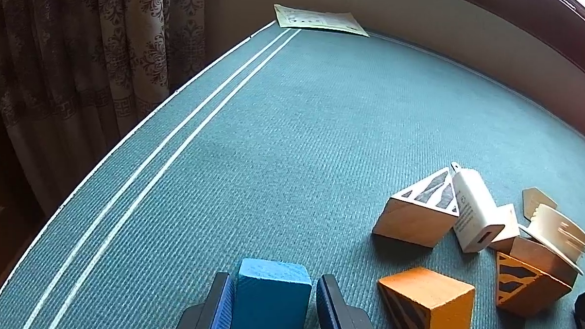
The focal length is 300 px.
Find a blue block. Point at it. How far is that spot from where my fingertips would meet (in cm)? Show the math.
Where the fingertips would meet: pixel (272, 279), depth ≈ 13.1 cm
Blue block: pixel (271, 291), depth ≈ 11.0 cm
Forward = object depth − fingertip depth = 11.0 − 13.1 = -2.1 cm
Right of the fingertips ≈ 0.0 cm
Down from the fingertips ≈ -0.1 cm
Total distance = √(forward² + right² + down²) = √((-2.1)² + 0.0² + (-0.1)²) = 2.1 cm
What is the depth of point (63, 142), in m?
0.654
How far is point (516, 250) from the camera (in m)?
0.135
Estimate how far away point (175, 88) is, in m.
0.638
